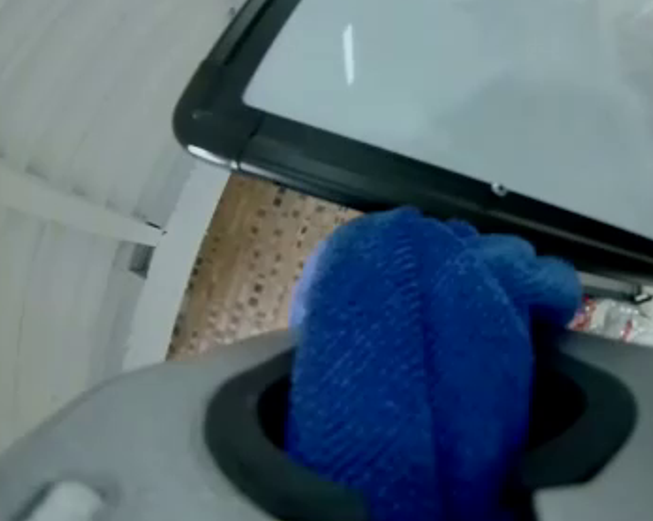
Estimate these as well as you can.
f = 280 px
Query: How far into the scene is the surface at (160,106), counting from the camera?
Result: Its depth is about 1089 millimetres.
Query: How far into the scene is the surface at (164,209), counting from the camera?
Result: Its depth is about 1424 millimetres.
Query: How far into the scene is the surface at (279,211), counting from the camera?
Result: Its depth is about 1409 millimetres.
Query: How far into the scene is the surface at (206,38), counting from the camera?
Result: Its depth is about 1042 millimetres.
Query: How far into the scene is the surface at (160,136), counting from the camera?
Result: Its depth is about 1177 millimetres.
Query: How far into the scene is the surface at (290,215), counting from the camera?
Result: Its depth is about 1409 millimetres.
